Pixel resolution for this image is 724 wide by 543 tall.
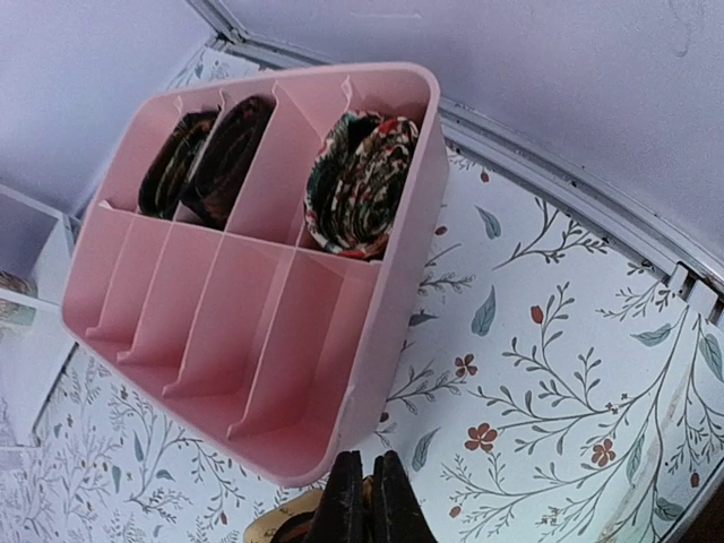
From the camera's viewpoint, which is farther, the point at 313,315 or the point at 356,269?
the point at 313,315

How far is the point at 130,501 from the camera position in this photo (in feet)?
0.972

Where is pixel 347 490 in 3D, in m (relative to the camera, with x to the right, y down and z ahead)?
(-0.003, 0.048, 0.074)

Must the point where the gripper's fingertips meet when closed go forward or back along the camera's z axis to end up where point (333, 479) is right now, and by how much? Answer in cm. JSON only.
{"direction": "back", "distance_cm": 1.7}

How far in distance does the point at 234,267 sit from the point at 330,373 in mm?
95

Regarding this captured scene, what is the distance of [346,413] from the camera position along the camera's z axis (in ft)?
0.534

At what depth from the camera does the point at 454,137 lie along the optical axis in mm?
295

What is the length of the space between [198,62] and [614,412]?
593mm

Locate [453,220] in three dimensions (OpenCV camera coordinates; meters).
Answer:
(0.060, -0.033, 0.255)

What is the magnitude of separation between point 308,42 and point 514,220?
327 millimetres

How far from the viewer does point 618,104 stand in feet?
0.611

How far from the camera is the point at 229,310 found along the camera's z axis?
9.73 inches

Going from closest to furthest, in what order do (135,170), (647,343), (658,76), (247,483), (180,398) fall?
(658,76) → (647,343) → (180,398) → (247,483) → (135,170)

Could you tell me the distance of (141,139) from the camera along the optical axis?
316mm

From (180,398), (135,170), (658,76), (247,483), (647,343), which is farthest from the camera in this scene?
(135,170)

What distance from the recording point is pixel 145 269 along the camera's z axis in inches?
11.53

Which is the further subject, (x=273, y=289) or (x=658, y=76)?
(x=273, y=289)

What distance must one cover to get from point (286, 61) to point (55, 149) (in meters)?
0.359

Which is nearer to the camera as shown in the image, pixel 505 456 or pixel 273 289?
pixel 505 456

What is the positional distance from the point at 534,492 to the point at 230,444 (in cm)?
17.7

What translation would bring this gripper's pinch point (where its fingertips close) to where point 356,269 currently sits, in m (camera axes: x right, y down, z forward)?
(-0.005, -0.052, 0.112)

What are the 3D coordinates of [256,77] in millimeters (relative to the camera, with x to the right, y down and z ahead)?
(-78, -139, 249)

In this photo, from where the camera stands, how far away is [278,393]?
219 mm

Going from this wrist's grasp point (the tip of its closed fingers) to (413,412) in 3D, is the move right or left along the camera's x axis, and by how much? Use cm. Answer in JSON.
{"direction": "right", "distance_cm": 3.0}

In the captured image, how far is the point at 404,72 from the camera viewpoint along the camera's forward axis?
0.656 feet

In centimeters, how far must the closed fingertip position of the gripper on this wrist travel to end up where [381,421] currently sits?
15.0

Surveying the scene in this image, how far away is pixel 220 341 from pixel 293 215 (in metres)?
0.104
